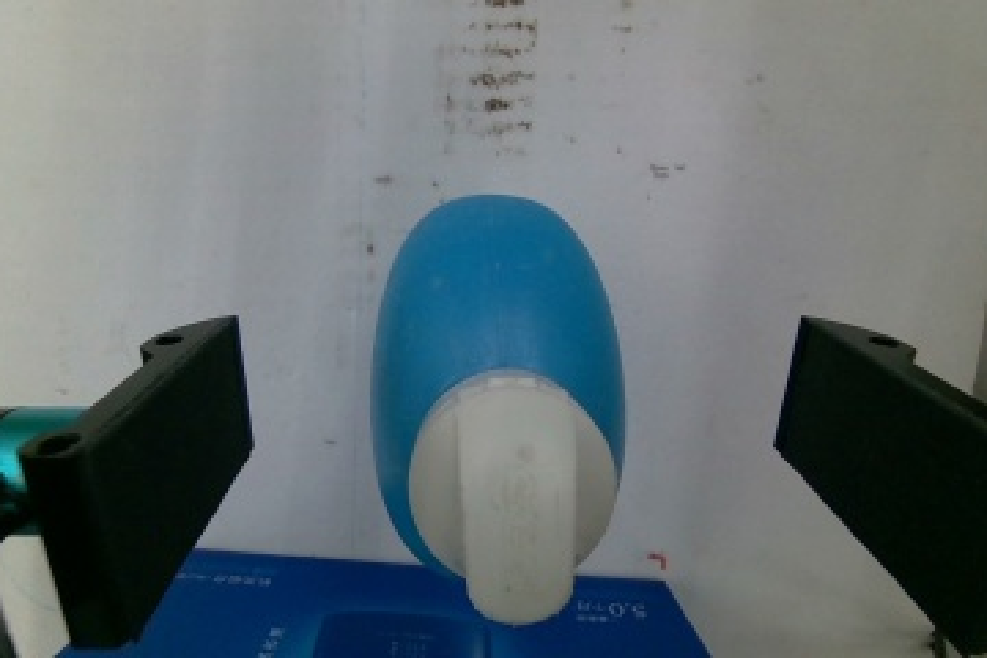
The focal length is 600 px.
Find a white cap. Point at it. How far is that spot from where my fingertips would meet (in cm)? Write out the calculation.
Where the fingertips would meet: pixel (514, 362), depth ≈ 11.2 cm
White cap: pixel (514, 472), depth ≈ 8.4 cm
Ahead = object depth - fingertip depth = 8.4 - 11.2 = -2.8 cm
Right of the fingertips ≈ -0.3 cm
Down from the fingertips ≈ 1.4 cm
Total distance = √(ahead² + right² + down²) = √((-2.8)² + (-0.3)² + 1.4²) = 3.1 cm
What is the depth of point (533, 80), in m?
0.266
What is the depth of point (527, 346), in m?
0.104
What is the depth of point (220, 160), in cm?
26.9
